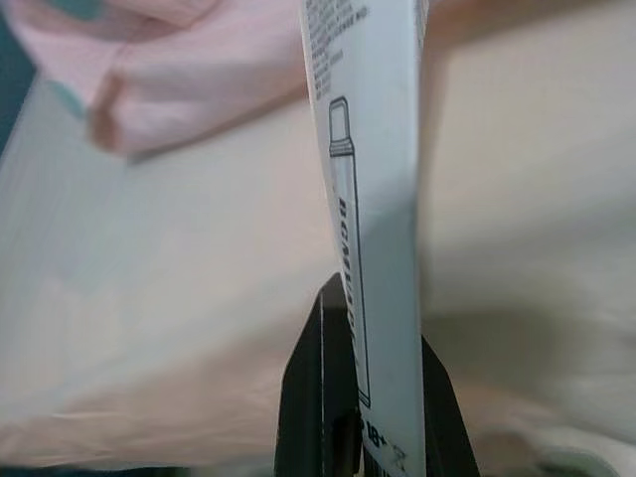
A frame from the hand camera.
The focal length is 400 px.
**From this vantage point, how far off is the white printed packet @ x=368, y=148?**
5.6 cm

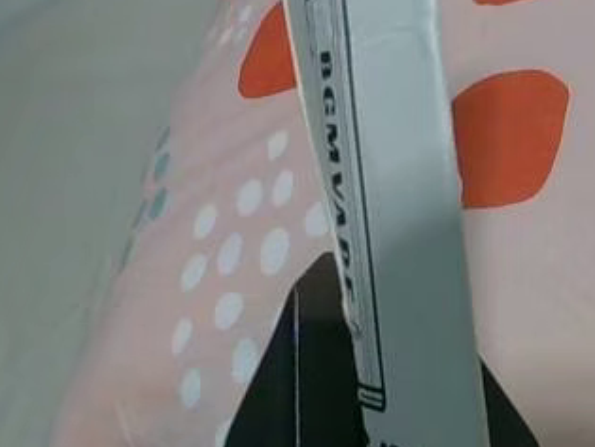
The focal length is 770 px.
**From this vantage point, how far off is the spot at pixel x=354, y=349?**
8.2 cm

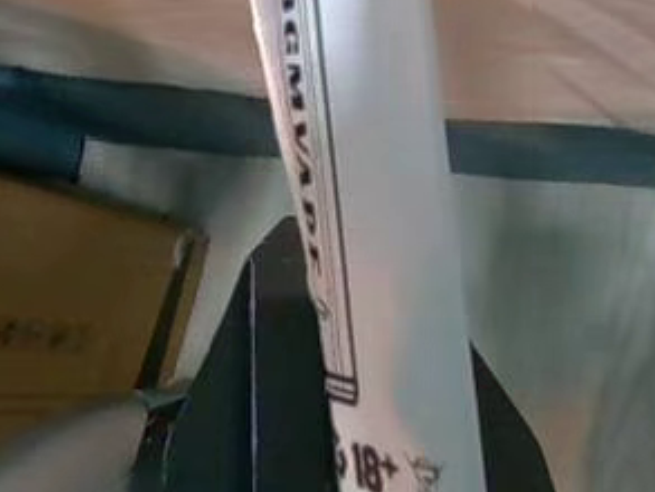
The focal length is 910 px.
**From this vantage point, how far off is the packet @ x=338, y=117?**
6.2 cm

